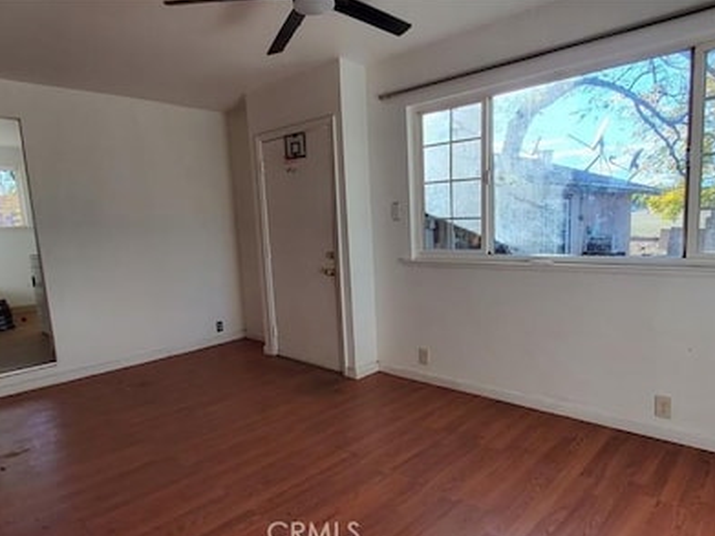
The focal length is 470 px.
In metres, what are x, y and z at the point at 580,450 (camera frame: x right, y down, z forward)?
(1.16, 0.95, 2.43)

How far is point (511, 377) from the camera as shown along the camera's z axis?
3.07 metres

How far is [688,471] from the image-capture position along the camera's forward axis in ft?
7.25

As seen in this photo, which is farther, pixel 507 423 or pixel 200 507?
pixel 507 423

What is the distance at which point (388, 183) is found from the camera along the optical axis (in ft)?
11.5

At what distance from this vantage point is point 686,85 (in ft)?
7.67

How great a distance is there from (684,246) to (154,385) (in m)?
3.66

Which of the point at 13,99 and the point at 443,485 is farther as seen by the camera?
the point at 13,99

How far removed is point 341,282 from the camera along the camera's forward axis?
3628 millimetres

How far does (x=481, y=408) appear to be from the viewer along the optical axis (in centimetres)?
300

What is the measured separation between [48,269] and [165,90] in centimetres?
176

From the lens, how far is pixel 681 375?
7.96 feet

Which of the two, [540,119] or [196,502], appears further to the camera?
[540,119]

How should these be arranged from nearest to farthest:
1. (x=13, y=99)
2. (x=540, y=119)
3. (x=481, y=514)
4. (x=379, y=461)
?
(x=481, y=514)
(x=379, y=461)
(x=540, y=119)
(x=13, y=99)

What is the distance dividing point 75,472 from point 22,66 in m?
2.71

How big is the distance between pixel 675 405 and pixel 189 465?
101 inches

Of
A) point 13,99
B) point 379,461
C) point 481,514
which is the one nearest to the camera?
point 481,514

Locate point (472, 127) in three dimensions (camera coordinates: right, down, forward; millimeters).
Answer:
(768, -941, 3136)

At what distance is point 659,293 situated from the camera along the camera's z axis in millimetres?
2448

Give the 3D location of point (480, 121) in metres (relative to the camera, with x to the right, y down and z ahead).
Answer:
(0.80, -0.96, 3.09)

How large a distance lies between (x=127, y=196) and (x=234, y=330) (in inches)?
67.9

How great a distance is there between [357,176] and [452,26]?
119cm

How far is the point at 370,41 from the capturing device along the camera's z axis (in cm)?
305
